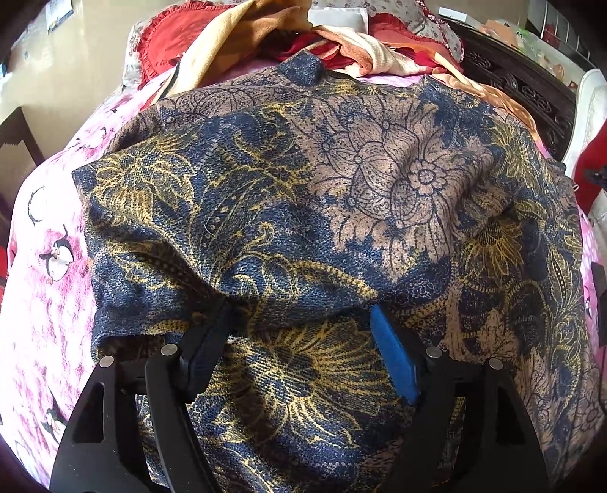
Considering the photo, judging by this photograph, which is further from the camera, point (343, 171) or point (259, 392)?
point (343, 171)

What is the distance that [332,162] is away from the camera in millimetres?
135

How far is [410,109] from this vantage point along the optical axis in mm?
140

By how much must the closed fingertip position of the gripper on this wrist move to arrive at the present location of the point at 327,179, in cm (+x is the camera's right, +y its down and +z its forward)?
(1.7, -7.6, 0.3)

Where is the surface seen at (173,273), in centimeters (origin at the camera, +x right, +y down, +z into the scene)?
(-6.3, 1.3, 10.3)

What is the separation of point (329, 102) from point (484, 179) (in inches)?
5.10

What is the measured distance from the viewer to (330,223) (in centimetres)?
12.8

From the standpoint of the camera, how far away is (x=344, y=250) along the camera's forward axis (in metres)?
0.122

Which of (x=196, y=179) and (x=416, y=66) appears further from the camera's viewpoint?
(x=416, y=66)

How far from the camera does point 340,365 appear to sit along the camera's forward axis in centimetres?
9.7

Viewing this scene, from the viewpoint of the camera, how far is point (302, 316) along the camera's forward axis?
109 millimetres

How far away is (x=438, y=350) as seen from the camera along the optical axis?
7.2cm

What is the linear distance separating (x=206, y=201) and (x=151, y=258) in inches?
1.67

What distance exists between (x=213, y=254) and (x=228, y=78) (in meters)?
0.185

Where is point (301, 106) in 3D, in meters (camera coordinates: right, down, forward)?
(0.000, -0.096, 0.138)

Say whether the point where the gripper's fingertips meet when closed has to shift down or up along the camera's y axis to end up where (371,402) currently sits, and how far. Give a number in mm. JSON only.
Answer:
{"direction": "down", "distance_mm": 36}

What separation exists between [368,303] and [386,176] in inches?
3.05

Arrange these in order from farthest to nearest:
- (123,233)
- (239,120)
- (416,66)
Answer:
(416,66) > (239,120) > (123,233)

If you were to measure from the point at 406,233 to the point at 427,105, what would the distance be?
0.115 meters

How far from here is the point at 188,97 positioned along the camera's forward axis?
12.7 cm

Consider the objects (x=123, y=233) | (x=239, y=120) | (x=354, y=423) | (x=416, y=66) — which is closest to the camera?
(x=354, y=423)

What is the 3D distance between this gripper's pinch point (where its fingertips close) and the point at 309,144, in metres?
0.099

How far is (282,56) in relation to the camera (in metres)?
0.197

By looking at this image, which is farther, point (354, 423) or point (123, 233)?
point (123, 233)

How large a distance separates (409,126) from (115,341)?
22.5cm

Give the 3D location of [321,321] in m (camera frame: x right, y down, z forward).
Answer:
(0.010, 0.036, 0.109)

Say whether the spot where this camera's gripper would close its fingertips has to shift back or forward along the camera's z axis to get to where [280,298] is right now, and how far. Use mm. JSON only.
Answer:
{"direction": "back", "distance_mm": 21}
